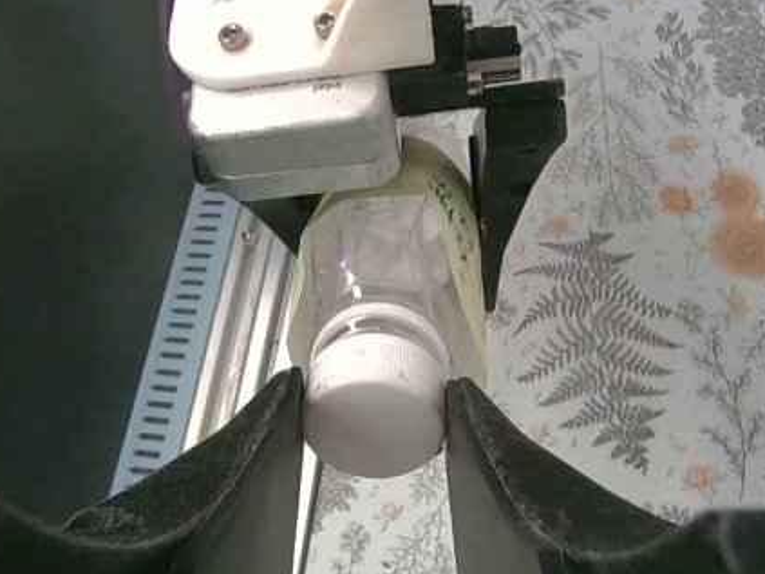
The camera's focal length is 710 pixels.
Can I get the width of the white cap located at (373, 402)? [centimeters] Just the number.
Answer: 2.7
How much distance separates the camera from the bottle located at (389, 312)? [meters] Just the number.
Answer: 0.150
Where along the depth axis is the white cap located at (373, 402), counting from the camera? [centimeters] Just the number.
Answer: 13.6
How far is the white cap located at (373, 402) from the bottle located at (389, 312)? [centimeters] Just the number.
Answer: 2.2
